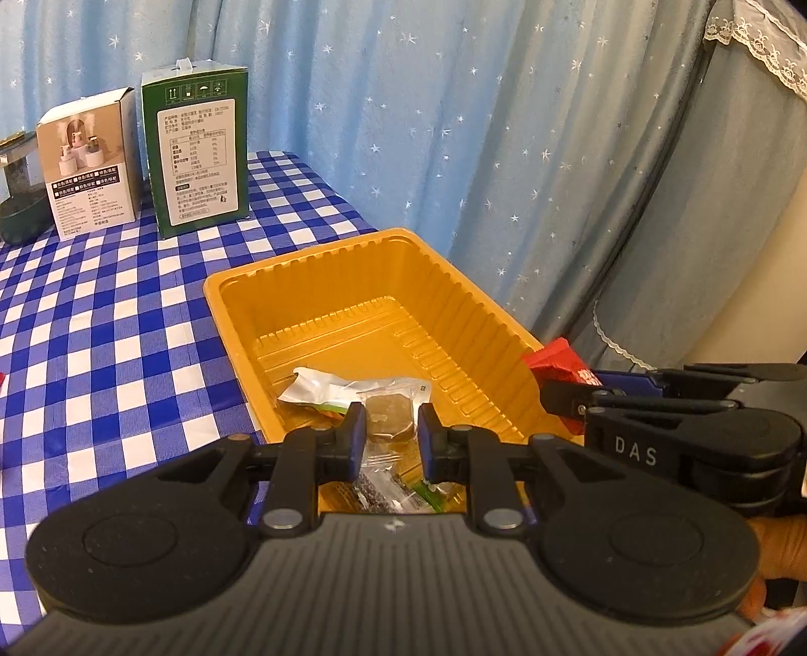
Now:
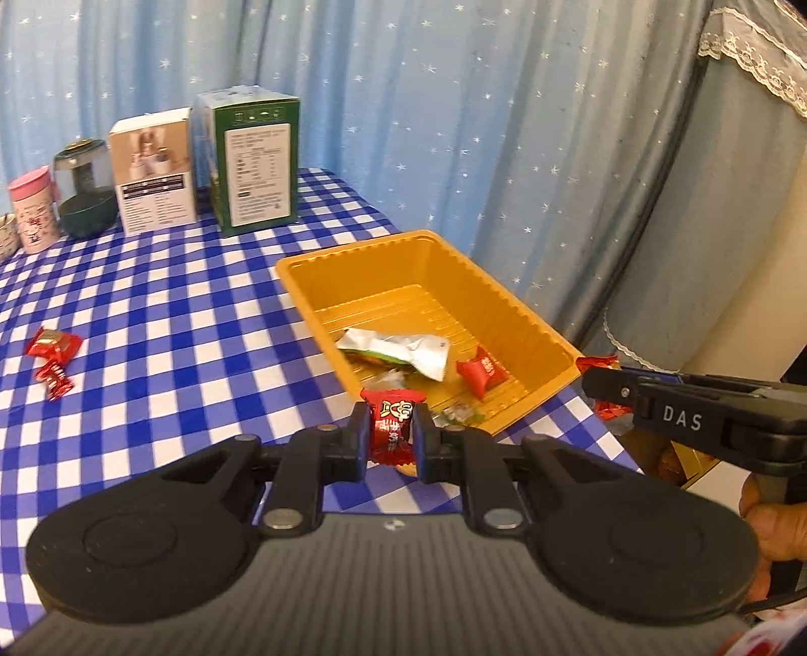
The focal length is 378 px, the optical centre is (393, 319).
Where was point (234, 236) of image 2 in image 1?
[173, 238]
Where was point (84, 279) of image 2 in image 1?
[12, 297]
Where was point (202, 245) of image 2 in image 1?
[136, 250]
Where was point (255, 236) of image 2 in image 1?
[197, 236]
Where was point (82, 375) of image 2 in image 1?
[2, 421]
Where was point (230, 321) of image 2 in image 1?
[158, 352]
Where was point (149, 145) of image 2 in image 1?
[78, 135]
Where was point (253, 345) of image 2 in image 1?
[182, 387]
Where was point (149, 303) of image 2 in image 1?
[72, 328]
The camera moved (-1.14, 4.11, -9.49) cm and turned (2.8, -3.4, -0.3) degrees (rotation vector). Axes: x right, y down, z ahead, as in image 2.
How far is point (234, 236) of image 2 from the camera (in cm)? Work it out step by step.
Same point in image 1: (173, 238)
Lens distortion: too large to triangulate
Estimated depth ≈ 52.7 cm
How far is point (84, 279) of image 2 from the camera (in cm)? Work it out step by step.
Same point in image 1: (12, 297)
Lens distortion: too large to triangulate
Estimated depth ≈ 40.6 cm
